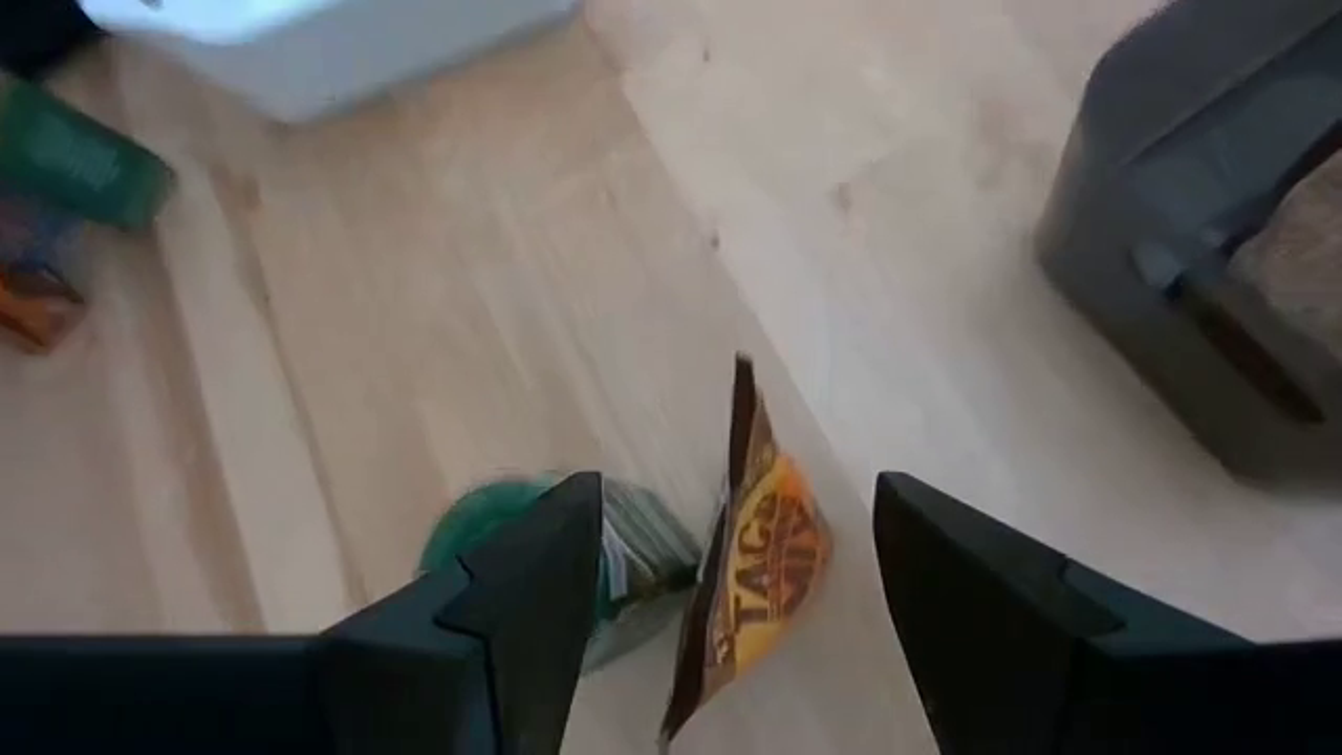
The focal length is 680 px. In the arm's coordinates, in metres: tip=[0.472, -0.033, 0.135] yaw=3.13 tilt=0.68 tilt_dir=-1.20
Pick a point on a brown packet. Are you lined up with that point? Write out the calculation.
Brown packet: pixel (766, 558)
Where the gripper would land if lowered straight down: (796, 521)
Offset right in the picture: about -0.006 m
Offset up in the picture: about -0.009 m
Picture right, in the arm's axes = (cos(yaw), sin(yaw)) = (cos(3.13), sin(3.13)) = (-1.000, 0.012)
Picture up, in the arm's axes = (-sin(yaw), cos(yaw)) = (-0.012, -1.000)
Move = offset right * picture right + offset up * picture up = -0.006 * (-1.000, 0.012) + (-0.009) * (-0.012, -1.000) = (0.006, 0.009) m
Target = tip + move = (0.472, -0.033) + (0.006, 0.009) = (0.478, -0.024) m
Length of the move = sqrt(0.006^2 + 0.009^2) = 0.011 m
Lined up (within 0.02 m)? 0.011 < 0.02, so yes
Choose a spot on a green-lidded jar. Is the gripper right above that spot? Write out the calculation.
Green-lidded jar: pixel (72, 164)
Where the gripper would land if lowered straight down: (796, 521)
Offset right in the picture: about -0.317 m
Offset up in the picture: about 0.161 m
Picture right, in the arm's axes = (cos(yaw), sin(yaw)) = (cos(3.13), sin(3.13)) = (-1.000, 0.012)
Picture up, in the arm's axes = (-sin(yaw), cos(yaw)) = (-0.012, -1.000)
Move = offset right * picture right + offset up * picture up = -0.317 * (-1.000, 0.012) + 0.161 * (-0.012, -1.000) = (0.315, -0.165) m
Target = tip + move = (0.472, -0.033) + (0.315, -0.165) = (0.787, -0.198) m
Length of the move = sqrt(0.315^2 + (-0.165)^2) = 0.356 m
Lined up (within 0.02 m)? 0.356 >= 0.02, so no
